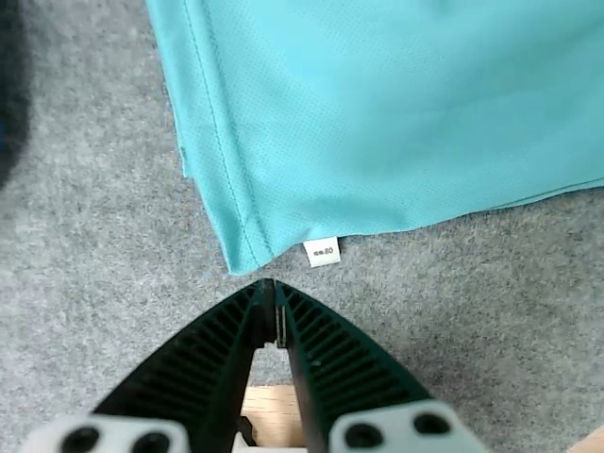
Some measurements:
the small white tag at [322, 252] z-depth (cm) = 19
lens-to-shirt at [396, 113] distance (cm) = 17
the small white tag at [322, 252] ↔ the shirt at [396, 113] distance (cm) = 7
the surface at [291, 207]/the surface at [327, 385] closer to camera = surface at [327, 385]
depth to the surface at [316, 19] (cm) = 16
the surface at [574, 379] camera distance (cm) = 21
